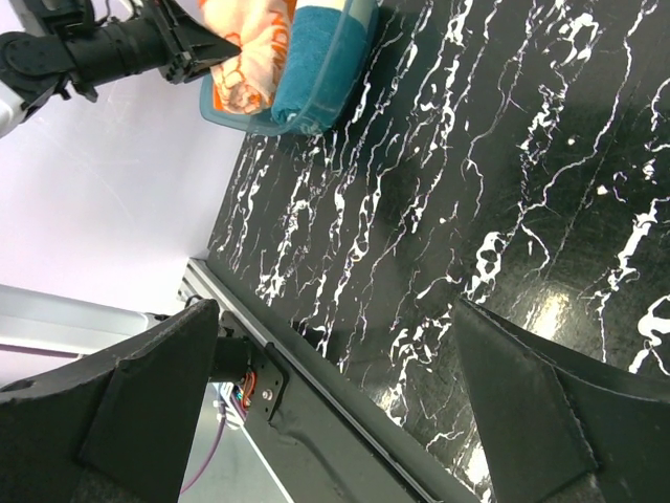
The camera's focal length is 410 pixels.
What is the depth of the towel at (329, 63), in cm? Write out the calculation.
True size ~ 9.0 cm
Opposite edges: (288, 54), (359, 71)
Size in the image = sqrt((359 - 288)**2 + (71 - 54)**2) = 73 px
Distance = focal length * true size / size in the image = 410 * 9.0 / 73 = 50.5 cm
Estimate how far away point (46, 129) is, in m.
0.61
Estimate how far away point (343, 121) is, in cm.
54.0
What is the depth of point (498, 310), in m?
0.34
